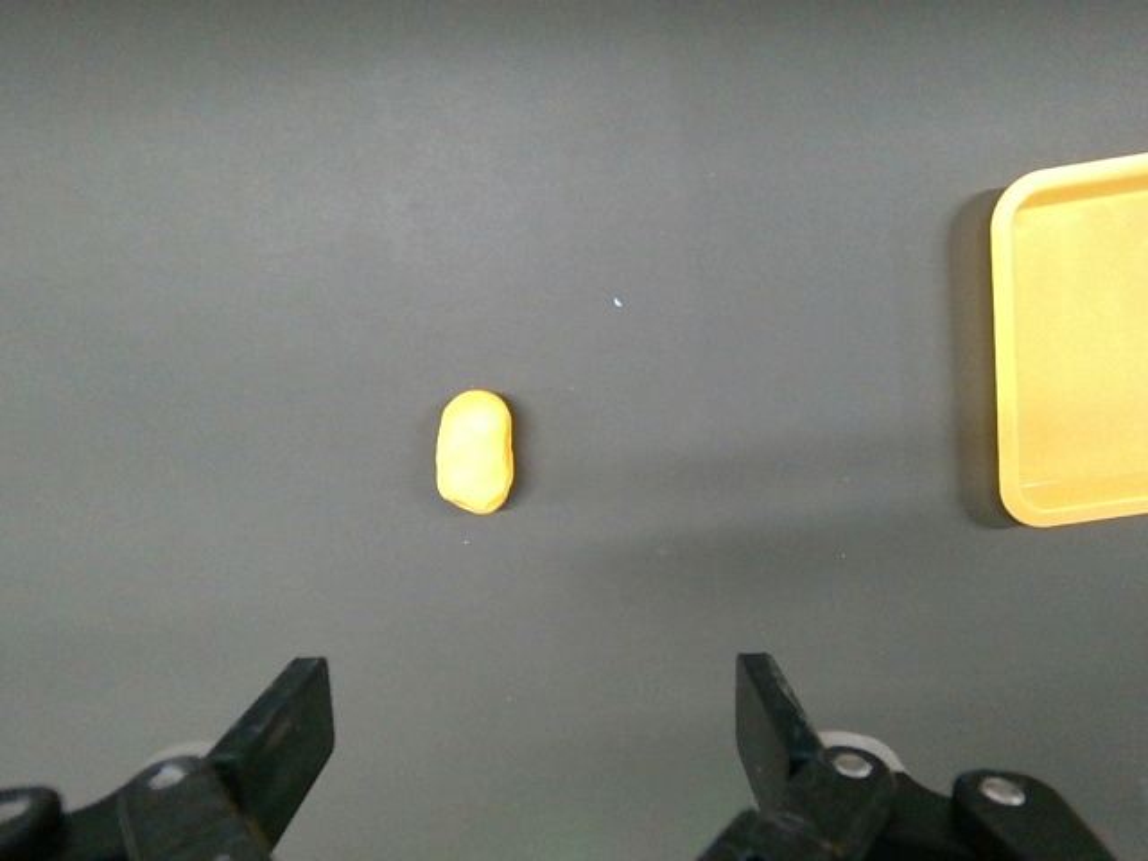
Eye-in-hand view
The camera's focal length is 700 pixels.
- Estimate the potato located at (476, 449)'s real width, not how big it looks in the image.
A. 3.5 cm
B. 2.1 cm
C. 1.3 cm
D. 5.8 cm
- D. 5.8 cm
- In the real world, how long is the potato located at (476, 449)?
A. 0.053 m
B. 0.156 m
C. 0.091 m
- C. 0.091 m
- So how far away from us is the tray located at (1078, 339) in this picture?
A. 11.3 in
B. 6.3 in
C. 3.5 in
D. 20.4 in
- D. 20.4 in
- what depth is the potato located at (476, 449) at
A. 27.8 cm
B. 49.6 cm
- B. 49.6 cm
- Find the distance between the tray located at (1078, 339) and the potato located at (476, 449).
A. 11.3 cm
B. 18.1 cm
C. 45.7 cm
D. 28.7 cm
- C. 45.7 cm
